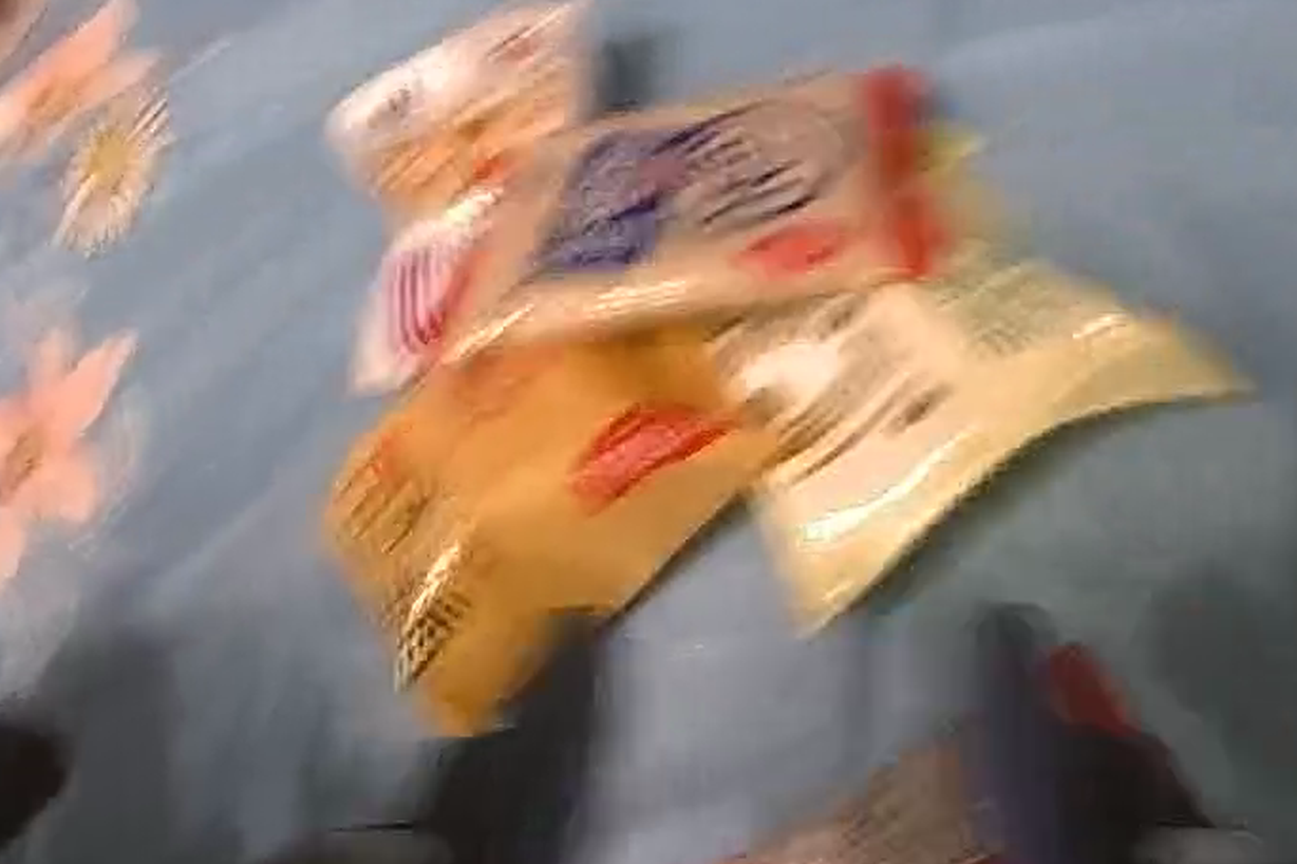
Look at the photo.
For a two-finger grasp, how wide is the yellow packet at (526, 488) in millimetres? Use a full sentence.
The true width of the yellow packet at (526, 488) is 76 mm.

